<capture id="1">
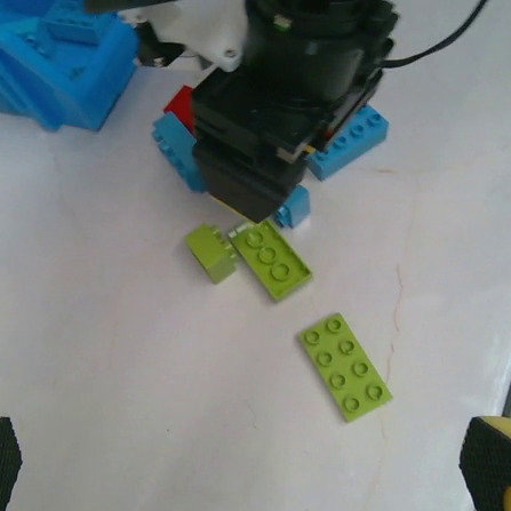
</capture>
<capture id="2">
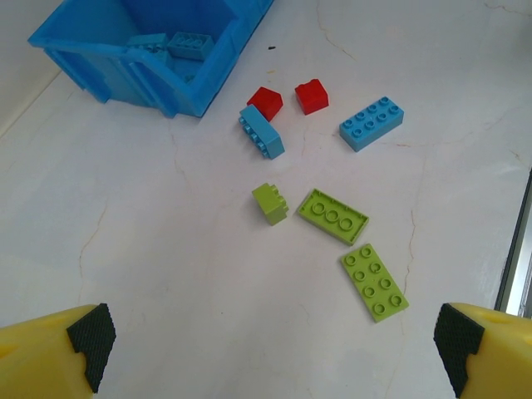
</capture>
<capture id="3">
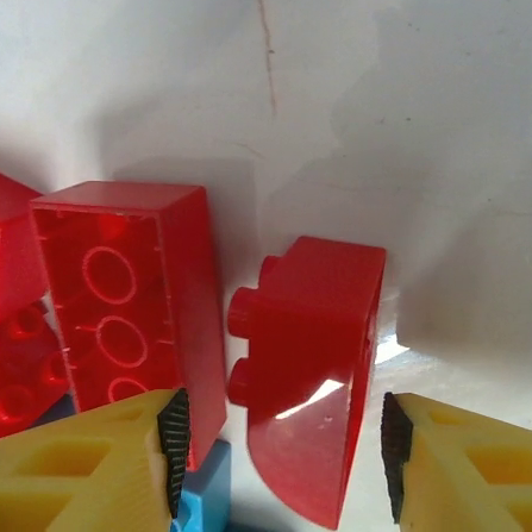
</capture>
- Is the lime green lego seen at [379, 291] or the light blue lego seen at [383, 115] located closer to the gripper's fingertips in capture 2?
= lime green lego
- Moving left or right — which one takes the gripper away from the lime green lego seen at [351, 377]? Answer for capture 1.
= left
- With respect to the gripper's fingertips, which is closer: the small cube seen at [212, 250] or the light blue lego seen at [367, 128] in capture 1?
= small cube
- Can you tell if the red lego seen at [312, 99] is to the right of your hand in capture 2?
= yes
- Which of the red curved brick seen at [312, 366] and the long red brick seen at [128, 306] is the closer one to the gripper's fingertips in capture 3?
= red curved brick
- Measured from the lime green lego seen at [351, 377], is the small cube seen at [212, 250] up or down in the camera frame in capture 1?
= up
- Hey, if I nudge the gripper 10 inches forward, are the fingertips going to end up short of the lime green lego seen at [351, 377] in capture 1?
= no
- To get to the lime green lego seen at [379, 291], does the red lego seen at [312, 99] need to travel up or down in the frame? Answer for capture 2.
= down
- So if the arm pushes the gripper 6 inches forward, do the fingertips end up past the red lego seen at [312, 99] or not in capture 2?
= no
